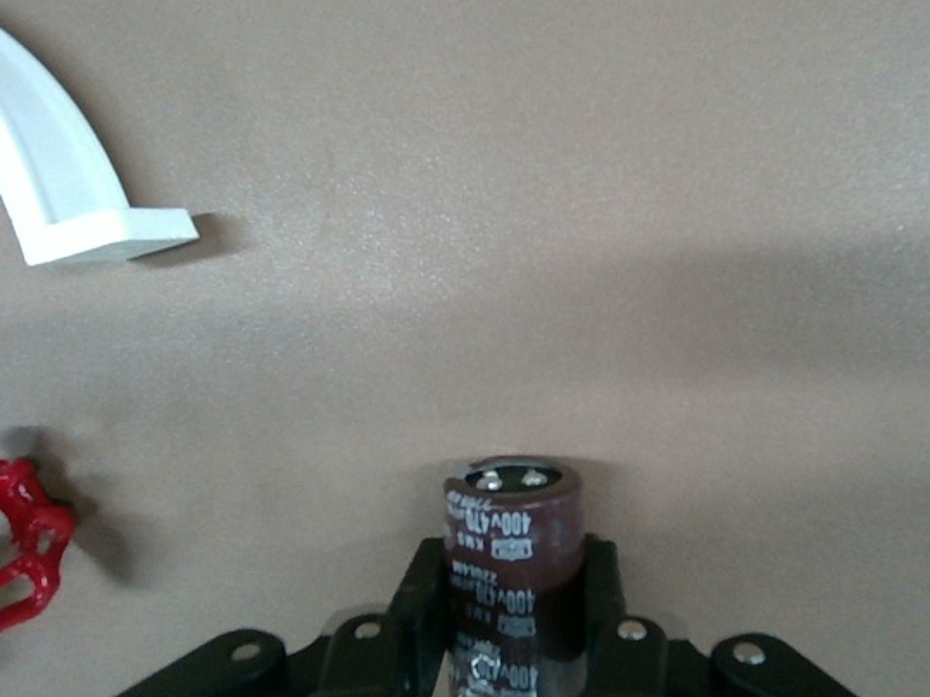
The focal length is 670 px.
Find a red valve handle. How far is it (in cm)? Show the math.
Location: (43, 523)
Edge pixels: (37, 477), (37, 615)
Apparent size = 615 − 477 = 138 px
Real size ≈ 3.4 cm
Distance from the camera = focal length × real size / apparent size = 670 × 3.4 / 138 = 16.5 cm
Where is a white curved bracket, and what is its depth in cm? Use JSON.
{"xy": [71, 213], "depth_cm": 14.8}
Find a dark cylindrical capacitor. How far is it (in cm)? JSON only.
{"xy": [515, 532], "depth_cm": 13.1}
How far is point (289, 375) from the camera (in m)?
0.165
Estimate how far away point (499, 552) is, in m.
0.131
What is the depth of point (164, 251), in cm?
16.5
